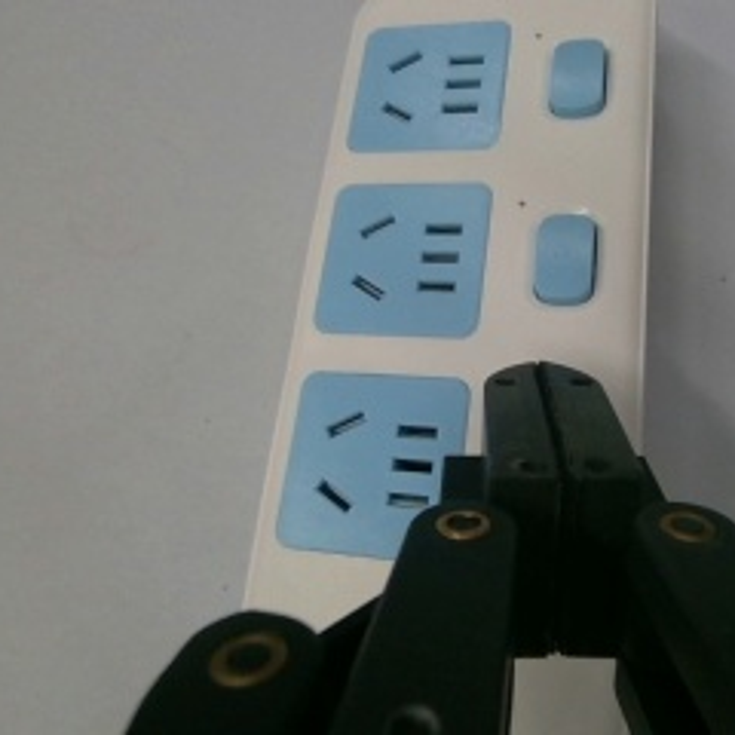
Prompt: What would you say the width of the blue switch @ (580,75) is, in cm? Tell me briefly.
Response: The breadth of the blue switch @ (580,75) is about 1.1 centimeters.

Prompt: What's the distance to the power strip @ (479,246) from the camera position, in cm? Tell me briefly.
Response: The camera sees the power strip @ (479,246) at a depth of 13.3 centimeters.

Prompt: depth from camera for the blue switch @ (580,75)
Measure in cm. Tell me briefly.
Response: The camera sees the blue switch @ (580,75) at a depth of 13.8 centimeters.

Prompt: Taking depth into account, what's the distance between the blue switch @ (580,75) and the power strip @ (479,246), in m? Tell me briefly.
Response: Measured in 3D, the distance from the blue switch @ (580,75) to the power strip @ (479,246) is 0.043 meters.

